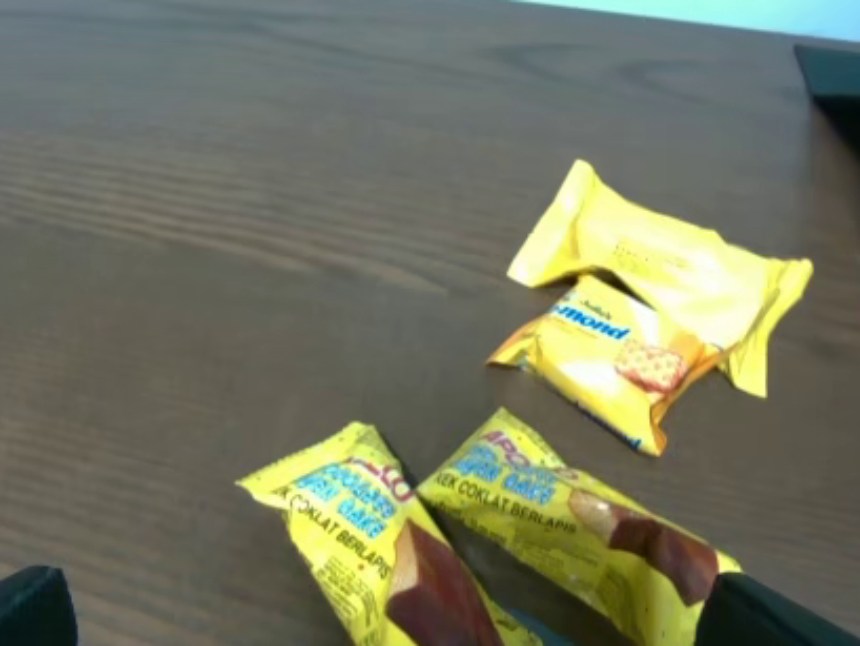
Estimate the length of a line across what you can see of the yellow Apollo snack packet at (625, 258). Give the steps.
Physical size ~ 10.9 cm
Edge pixels: (539, 221), (774, 324)
Size in pixels = sqrt((774 - 539)**2 + (324 - 221)**2) = 257 px
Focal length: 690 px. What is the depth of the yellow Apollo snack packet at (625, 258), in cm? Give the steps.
Depth = focal length * physical size / size in pixels = 690 * 10.9 / 257 = 29.3 cm
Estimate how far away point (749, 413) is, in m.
0.28
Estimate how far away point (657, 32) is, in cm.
51.2
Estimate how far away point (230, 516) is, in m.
0.24
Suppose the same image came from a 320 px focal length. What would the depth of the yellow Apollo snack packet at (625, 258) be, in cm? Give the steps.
Depth = focal length * physical size / size in pixels = 320 * 10.9 / 257 = 13.6 cm
